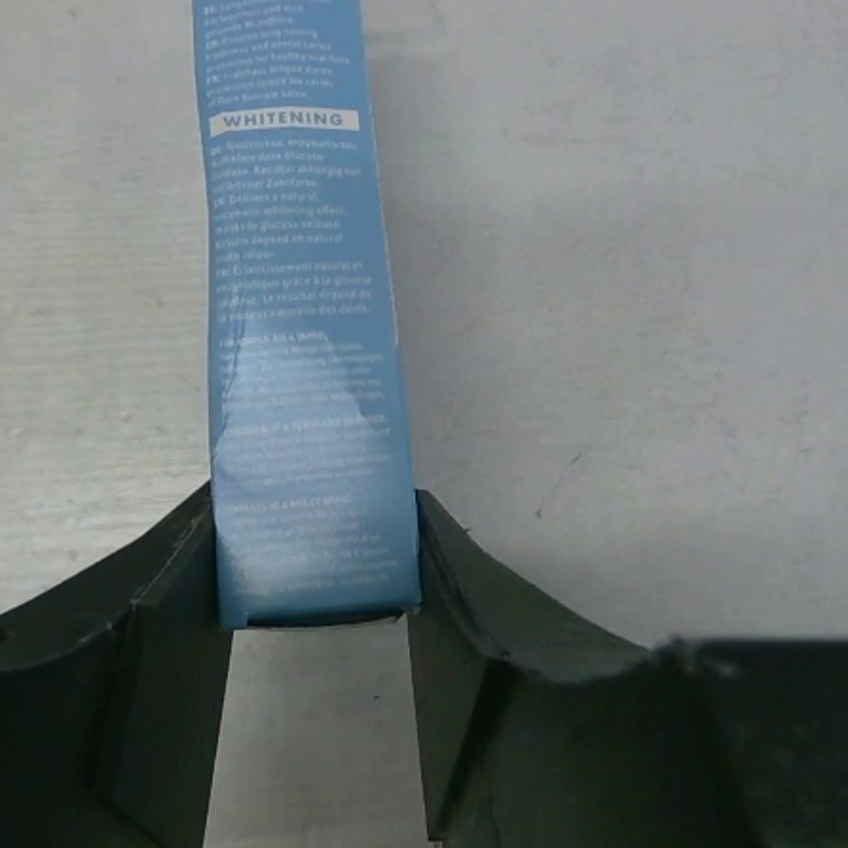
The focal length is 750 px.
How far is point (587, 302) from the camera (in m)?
0.213
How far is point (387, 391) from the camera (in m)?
0.120
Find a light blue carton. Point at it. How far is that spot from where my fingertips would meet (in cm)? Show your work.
Where the fingertips would meet: pixel (321, 504), depth ≈ 14.9 cm
Light blue carton: pixel (306, 391), depth ≈ 11.8 cm
Ahead = object depth - fingertip depth = 11.8 - 14.9 = -3.1 cm
Right of the fingertips ≈ -0.1 cm
Down from the fingertips ≈ -2.1 cm
Distance = √(ahead² + right² + down²) = √((-3.1)² + (-0.1)² + (-2.1)²) = 3.7 cm
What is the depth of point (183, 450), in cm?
20.3
